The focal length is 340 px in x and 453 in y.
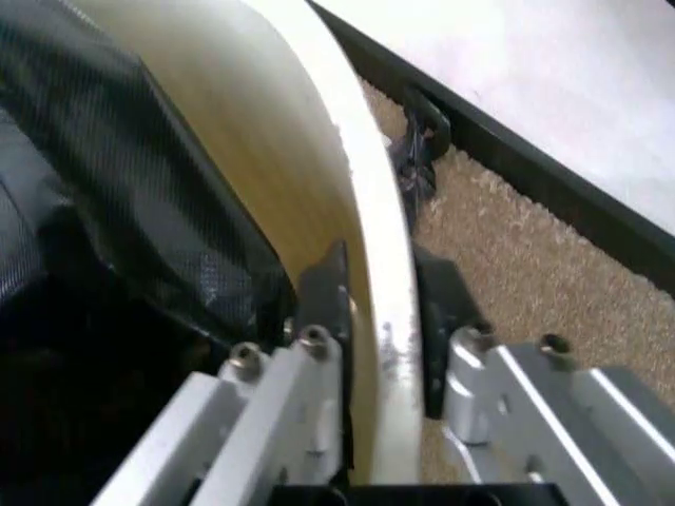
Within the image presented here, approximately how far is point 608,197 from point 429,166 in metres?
0.154

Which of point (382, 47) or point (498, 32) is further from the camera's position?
point (382, 47)

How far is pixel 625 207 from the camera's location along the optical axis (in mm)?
270

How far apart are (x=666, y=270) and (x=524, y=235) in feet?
0.341

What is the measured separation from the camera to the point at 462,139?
1.155 feet

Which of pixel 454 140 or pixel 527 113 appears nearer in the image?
pixel 527 113

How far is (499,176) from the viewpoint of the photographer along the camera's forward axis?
349 millimetres

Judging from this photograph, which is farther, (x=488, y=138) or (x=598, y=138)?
(x=488, y=138)

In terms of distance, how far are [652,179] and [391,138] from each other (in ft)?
0.740

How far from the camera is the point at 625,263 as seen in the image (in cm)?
30.1

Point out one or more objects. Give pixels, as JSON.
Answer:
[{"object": "bag", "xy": [116, 190]}]

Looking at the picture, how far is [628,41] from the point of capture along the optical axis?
18.7 cm

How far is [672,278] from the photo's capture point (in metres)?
0.276

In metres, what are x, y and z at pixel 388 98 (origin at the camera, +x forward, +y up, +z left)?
(0.398, 0.136, -0.065)

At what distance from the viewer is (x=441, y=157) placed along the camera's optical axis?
368 mm

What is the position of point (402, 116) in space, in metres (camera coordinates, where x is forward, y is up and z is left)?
(0.387, 0.117, -0.079)

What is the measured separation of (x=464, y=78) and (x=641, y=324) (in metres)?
0.222

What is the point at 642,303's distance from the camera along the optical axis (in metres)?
0.297
